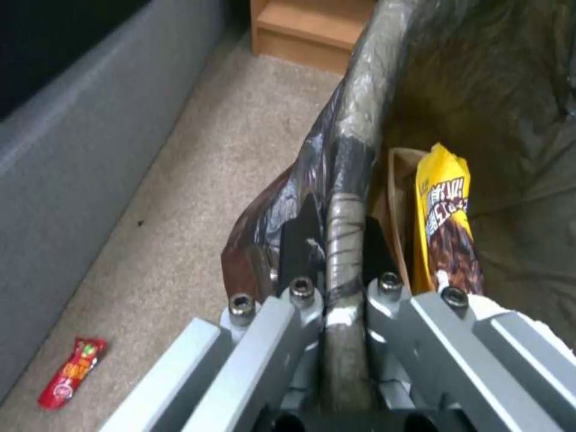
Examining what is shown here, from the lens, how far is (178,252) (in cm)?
44.2

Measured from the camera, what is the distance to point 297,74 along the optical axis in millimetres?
681

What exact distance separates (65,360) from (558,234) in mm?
517

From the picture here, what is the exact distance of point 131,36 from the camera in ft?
1.34

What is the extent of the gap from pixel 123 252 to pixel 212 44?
41.0cm

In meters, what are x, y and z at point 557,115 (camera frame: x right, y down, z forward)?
(0.183, -0.052, 0.195)

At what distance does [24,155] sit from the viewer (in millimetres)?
297

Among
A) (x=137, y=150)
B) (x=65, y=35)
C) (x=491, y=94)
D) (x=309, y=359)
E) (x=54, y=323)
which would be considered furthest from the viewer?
(x=137, y=150)

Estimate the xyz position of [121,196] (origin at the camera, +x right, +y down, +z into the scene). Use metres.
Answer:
(-0.260, -0.024, 0.453)

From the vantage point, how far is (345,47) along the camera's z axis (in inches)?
25.89

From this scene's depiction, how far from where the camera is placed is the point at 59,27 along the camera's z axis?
1.059 ft

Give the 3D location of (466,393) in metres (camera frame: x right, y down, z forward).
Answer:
(0.039, 0.029, 0.063)

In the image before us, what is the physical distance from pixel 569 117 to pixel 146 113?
20.06 inches

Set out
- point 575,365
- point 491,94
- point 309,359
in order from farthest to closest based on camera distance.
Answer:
point 491,94, point 309,359, point 575,365

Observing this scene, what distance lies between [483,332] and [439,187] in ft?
0.51

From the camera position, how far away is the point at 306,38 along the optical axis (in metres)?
0.67

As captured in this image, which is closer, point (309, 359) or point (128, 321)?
point (309, 359)

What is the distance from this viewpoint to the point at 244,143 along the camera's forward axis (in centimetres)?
56.1

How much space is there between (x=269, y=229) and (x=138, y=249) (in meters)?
0.36

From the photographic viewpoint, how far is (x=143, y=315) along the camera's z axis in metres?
0.39

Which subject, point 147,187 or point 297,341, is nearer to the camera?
point 297,341
